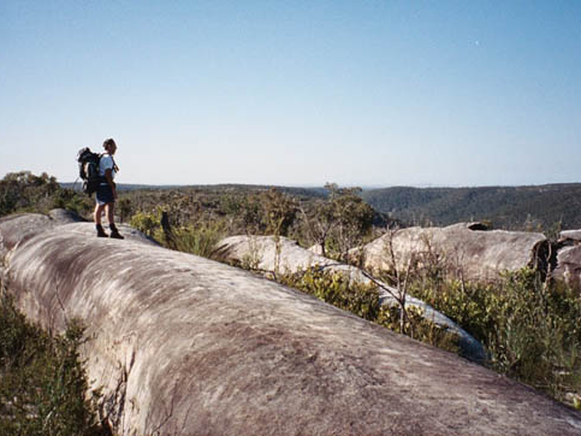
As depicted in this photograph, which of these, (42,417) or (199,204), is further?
(199,204)

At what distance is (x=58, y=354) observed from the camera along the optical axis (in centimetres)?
280

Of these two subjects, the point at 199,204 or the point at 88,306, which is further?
the point at 199,204

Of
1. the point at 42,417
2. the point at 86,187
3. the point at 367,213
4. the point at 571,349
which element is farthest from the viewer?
the point at 367,213

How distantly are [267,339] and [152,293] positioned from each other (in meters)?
1.21

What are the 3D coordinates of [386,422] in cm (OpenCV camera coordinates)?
(33, 70, 153)

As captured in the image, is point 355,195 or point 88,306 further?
point 355,195

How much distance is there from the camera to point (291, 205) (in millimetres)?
22526

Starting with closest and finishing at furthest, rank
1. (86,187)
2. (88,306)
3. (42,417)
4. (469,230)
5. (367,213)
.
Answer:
(42,417) → (88,306) → (86,187) → (469,230) → (367,213)

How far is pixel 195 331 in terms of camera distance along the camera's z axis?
7.85 feet

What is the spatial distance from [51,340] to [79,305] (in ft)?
1.79

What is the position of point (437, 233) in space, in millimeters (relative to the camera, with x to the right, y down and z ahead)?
(3139, 326, 9662)

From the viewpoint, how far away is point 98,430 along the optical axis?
9.01 feet

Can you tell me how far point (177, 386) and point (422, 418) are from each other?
1.16m

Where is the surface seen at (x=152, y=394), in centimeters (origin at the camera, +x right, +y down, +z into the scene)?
(-72, 92, 227)

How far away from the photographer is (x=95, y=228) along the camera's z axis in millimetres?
6850

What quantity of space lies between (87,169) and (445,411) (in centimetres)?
736

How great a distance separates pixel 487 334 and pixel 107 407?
4972 millimetres

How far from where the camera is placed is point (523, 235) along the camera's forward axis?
27.5 feet

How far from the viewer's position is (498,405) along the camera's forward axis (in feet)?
5.40

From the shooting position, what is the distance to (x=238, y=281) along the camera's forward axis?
127 inches

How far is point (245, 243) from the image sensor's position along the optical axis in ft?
27.1

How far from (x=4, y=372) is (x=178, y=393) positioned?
113 inches
